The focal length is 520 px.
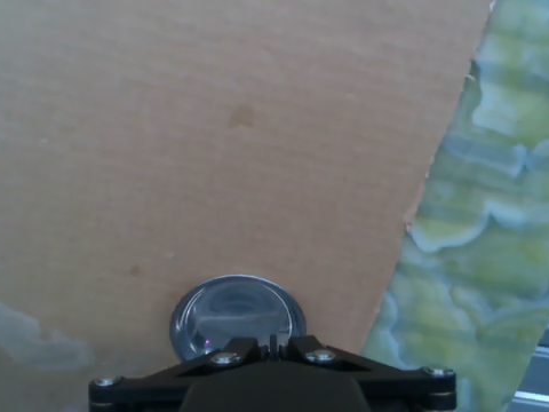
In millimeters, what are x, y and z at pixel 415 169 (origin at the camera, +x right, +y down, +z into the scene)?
(74, -19, 270)

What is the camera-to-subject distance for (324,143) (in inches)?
10.30

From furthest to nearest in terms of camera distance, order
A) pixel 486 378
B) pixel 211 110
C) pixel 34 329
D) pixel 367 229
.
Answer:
pixel 486 378, pixel 34 329, pixel 367 229, pixel 211 110

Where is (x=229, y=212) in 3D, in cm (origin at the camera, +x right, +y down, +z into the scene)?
(-2.4, 0.3, 27.7)

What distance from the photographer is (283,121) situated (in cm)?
25.6

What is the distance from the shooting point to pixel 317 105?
0.253 metres

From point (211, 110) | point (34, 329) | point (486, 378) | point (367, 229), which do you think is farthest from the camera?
point (486, 378)

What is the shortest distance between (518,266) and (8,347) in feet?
1.002

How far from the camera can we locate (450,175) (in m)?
0.277

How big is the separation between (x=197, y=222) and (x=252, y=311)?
0.064 metres

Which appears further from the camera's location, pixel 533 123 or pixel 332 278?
pixel 332 278

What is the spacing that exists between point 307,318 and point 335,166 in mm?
97

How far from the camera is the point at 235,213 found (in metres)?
0.278

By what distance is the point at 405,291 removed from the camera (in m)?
0.308

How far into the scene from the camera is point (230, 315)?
303mm

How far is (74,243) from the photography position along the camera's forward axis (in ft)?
0.934

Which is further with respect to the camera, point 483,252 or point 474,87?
point 483,252

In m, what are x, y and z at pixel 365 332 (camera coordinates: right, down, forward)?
(0.055, 0.077, 0.314)

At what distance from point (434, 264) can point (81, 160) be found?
0.664ft

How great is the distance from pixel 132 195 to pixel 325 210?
10.3 cm

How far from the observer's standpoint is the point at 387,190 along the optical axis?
274 millimetres

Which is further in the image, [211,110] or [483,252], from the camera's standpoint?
[483,252]

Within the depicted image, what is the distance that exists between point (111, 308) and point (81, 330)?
2.4cm
